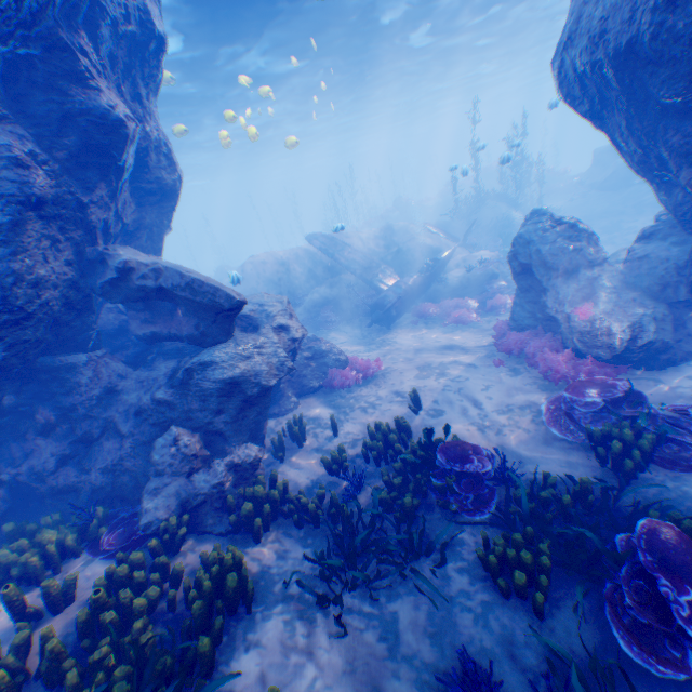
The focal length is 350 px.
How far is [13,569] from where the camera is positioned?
16.6 ft

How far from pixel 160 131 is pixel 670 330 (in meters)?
13.5

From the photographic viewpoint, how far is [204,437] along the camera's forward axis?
7211mm

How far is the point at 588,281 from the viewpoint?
8.79 metres

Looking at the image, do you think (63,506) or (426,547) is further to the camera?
(63,506)

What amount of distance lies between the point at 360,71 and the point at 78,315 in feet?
86.0

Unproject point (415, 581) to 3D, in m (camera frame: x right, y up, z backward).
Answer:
(1.02, -3.45, -5.08)

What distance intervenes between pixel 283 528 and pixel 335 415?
353 centimetres

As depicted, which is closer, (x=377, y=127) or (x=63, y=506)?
(x=63, y=506)

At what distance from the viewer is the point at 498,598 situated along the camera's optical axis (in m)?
4.64

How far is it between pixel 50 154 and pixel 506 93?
207 ft

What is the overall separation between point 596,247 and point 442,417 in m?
6.43

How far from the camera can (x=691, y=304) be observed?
8.21m

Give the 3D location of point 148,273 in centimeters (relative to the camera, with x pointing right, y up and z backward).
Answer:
(-392, 145, -688)

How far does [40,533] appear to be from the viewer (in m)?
5.70

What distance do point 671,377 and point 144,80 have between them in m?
13.8

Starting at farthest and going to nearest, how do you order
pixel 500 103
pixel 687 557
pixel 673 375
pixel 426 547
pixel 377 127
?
pixel 500 103, pixel 377 127, pixel 673 375, pixel 426 547, pixel 687 557

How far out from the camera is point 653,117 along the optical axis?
692cm

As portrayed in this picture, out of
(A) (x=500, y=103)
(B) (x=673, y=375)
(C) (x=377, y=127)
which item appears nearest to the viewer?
(B) (x=673, y=375)

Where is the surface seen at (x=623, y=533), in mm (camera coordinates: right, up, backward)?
(3604, -2438, -4496)

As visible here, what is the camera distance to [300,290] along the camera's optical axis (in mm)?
20016

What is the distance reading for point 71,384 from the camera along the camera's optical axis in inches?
284

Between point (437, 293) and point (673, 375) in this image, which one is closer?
point (673, 375)
